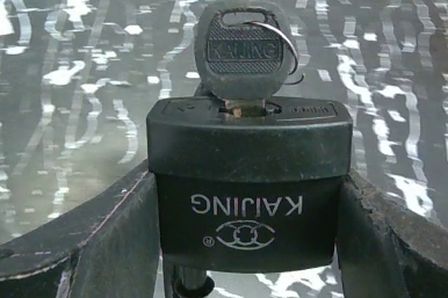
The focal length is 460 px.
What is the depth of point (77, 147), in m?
0.269
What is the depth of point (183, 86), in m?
0.303
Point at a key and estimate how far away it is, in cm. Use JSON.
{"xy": [244, 51], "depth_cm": 12.1}
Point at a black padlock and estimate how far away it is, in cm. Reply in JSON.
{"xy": [248, 184], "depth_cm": 12.2}
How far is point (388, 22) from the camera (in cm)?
38.3
